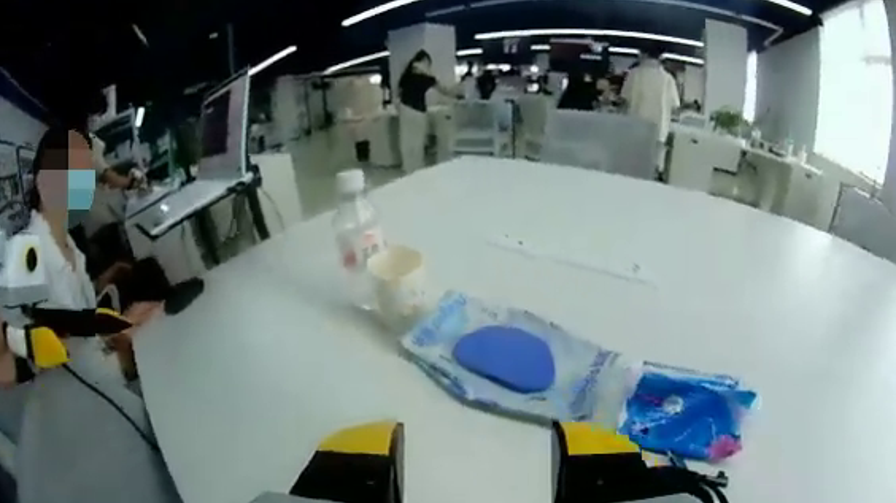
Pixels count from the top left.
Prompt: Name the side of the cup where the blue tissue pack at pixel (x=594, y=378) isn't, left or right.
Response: left

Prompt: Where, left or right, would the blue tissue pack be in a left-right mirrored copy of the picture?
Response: left

